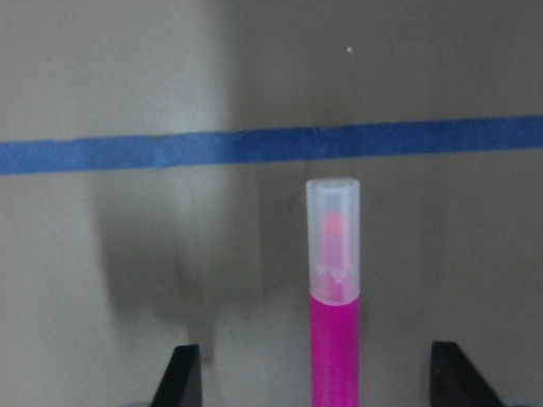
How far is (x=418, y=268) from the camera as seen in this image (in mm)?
157

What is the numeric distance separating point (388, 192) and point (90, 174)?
0.09m

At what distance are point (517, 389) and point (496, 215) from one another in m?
0.07

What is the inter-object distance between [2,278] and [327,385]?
0.360 feet

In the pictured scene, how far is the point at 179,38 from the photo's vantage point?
0.450 ft

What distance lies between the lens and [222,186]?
14.9 cm

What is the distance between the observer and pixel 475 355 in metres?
0.17

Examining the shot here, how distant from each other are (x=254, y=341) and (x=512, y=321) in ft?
0.28

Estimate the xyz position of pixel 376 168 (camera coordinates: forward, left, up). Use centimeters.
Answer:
(14.8, -3.2, 1.1)

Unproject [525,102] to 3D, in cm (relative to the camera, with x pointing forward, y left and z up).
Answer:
(14.4, -7.6, 3.0)

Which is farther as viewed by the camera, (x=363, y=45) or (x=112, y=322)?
(x=112, y=322)

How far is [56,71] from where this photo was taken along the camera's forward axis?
5.46 inches

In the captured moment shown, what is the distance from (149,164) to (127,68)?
0.093 feet

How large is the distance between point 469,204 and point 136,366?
0.12 metres

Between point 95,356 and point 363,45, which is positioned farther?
point 95,356

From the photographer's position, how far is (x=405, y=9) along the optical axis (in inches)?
5.36

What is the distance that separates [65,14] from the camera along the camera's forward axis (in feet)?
0.44

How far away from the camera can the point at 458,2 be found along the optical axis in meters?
0.14

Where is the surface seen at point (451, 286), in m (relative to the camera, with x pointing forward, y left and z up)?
(0.159, -0.059, -0.027)

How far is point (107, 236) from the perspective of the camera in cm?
15.2

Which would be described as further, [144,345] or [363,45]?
[144,345]
